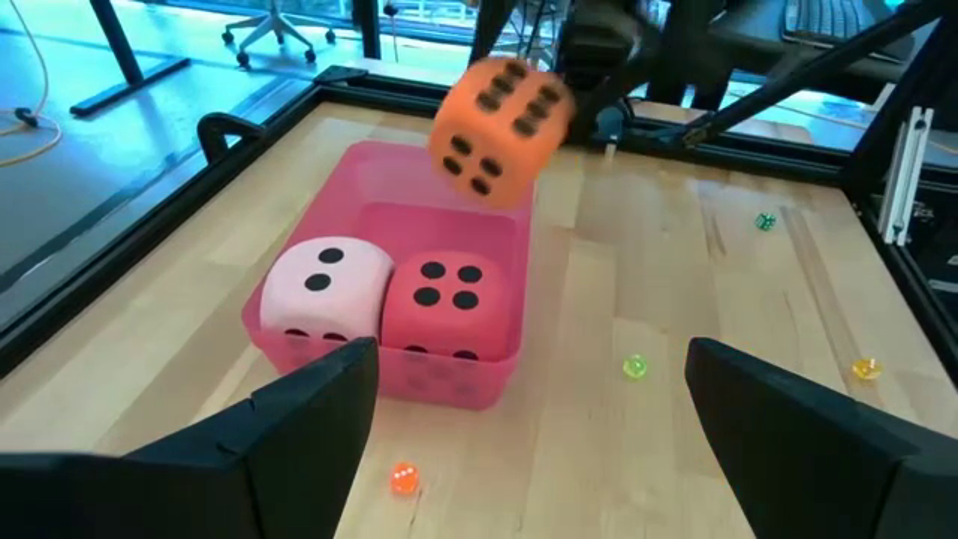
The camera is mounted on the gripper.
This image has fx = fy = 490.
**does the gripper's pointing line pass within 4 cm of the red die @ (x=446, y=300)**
No.

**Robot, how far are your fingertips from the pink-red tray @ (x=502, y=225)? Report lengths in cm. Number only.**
39.7

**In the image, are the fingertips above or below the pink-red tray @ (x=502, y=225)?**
Below.

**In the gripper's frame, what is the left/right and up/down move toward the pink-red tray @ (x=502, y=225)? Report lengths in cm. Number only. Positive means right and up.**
[0.8, -6.8]

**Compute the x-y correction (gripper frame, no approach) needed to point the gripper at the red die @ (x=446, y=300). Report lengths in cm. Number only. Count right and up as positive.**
[-3.5, -6.8]

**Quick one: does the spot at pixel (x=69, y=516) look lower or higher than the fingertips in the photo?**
Lower.

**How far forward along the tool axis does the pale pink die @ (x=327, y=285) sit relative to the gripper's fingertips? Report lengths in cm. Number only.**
19.7

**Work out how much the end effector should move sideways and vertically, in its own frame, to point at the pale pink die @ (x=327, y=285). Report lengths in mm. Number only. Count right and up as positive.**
[-112, -59]

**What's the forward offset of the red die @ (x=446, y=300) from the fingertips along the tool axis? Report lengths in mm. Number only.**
194

